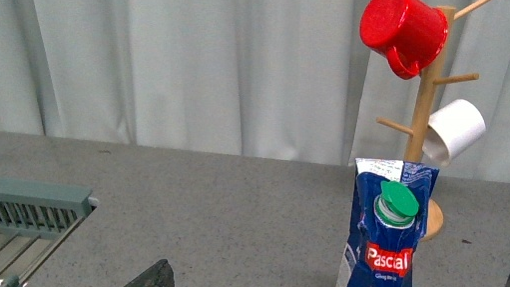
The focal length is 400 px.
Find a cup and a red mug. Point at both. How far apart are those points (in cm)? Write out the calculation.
Cup: pixel (456, 125), depth ≈ 51.7 cm
Red mug: pixel (405, 30), depth ≈ 39.9 cm
Offset across the image ≈ 12.2 cm
Depth offset = 51.7 - 39.9 = 11.8 cm
Distance = √(offset across the image² + depth offset²) = √(12.2² + 11.8²) = 17.0 cm
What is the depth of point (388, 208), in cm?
28.4
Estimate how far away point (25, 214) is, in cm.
61.7
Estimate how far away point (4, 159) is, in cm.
68.4
